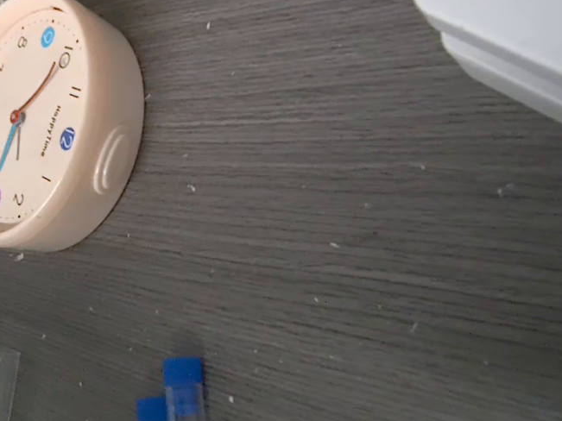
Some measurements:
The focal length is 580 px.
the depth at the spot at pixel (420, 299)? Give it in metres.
Roughly 0.201 m.
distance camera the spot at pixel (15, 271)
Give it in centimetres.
Roughly 29.5 cm.
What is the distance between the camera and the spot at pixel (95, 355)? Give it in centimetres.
Close to 25.9 cm.
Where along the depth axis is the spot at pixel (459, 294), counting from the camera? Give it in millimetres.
197 mm.
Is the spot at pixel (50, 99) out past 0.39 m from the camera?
No.
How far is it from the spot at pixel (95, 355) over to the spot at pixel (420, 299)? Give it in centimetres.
I'd say 14.6 cm.
